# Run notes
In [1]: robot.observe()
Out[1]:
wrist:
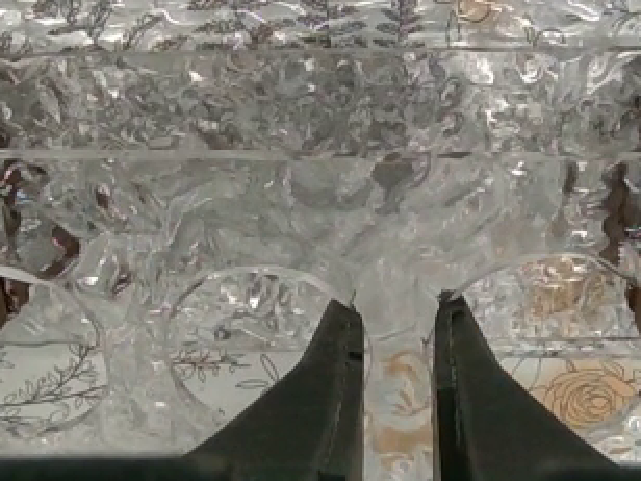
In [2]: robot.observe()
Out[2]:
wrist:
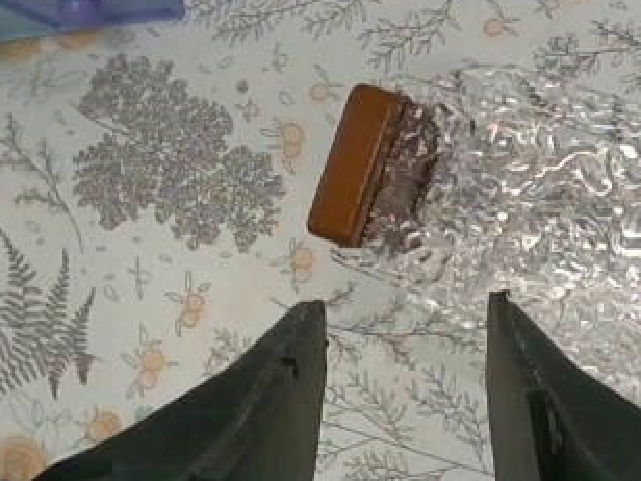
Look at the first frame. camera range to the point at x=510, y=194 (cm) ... 12
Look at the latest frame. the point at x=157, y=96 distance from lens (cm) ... 43
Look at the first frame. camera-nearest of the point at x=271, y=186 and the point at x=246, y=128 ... point at x=271, y=186
